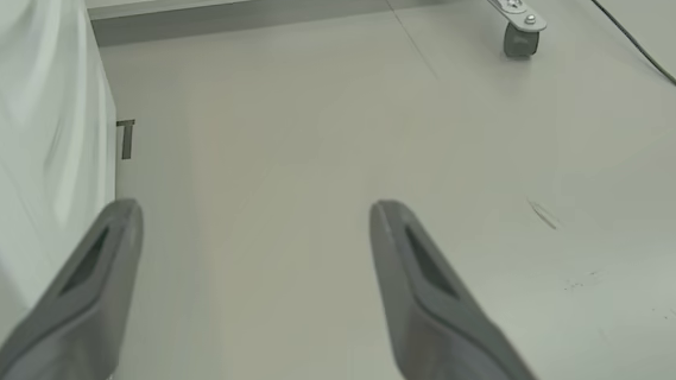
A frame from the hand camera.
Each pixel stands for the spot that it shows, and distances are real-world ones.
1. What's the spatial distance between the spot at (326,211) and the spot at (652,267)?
12.3 in
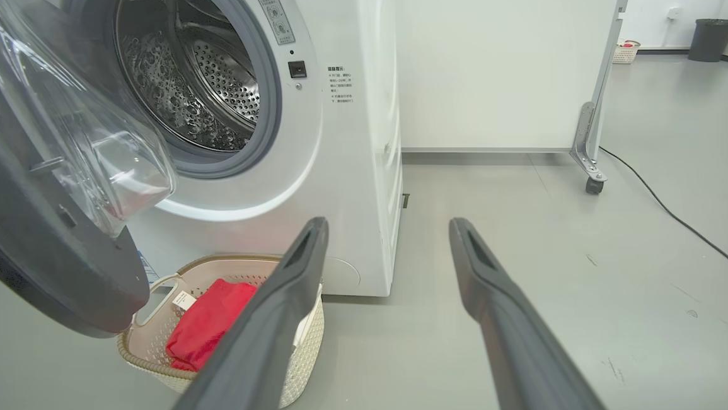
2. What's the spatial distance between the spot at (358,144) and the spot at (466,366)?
15.6 in
